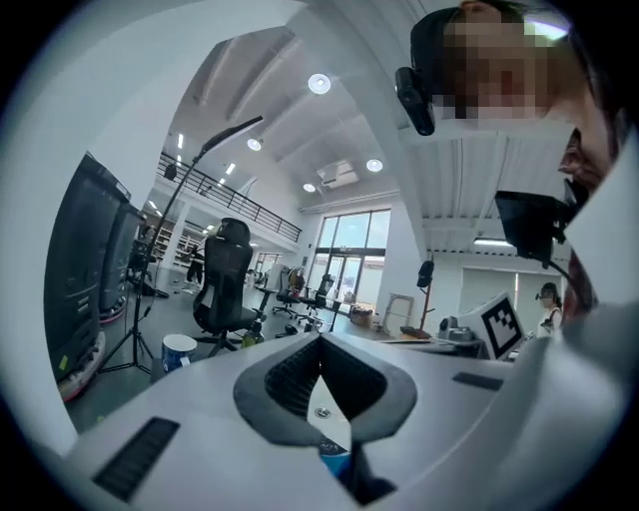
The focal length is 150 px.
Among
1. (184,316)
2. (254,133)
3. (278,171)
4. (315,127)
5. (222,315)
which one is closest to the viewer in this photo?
(222,315)

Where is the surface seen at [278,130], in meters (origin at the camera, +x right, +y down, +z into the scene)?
(-1.532, -4.725, 4.553)

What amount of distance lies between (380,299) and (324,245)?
140.36 inches

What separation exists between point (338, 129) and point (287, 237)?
507.5 centimetres

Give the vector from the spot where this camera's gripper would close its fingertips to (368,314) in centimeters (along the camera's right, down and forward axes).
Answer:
(161.5, 185.0, 452.2)

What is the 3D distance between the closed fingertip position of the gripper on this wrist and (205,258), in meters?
1.293

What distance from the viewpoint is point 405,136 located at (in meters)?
1.170

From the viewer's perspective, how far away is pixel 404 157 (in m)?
1.360

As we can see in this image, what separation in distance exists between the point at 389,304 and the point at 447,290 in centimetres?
176.5

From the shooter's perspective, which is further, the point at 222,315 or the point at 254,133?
the point at 254,133

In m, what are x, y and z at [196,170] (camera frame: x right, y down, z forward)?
(-4.552, -3.218, 4.217)

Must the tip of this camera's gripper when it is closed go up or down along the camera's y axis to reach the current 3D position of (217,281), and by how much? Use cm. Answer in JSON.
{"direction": "down", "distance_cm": 12.9}

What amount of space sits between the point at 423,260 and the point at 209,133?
907.3 centimetres

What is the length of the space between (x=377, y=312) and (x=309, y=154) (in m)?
6.473

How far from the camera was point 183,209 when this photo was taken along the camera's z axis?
3.965 m

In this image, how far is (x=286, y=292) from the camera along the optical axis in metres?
3.441

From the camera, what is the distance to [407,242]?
4.635 meters

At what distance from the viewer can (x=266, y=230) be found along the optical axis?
6347mm

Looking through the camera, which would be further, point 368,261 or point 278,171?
point 278,171

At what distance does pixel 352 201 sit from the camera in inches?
240.31

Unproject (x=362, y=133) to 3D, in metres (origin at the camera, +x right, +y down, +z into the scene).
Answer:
(1.397, -3.967, 3.944)

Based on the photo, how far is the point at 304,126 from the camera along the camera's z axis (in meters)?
4.239

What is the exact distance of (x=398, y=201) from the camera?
523.9 cm

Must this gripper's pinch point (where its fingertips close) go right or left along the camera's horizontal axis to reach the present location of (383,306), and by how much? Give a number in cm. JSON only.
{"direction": "right", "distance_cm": 205.6}

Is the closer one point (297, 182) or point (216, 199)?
point (216, 199)

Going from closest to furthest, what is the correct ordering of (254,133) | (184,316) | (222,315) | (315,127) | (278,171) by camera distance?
(222,315), (184,316), (315,127), (254,133), (278,171)

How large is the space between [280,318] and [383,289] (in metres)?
3.362
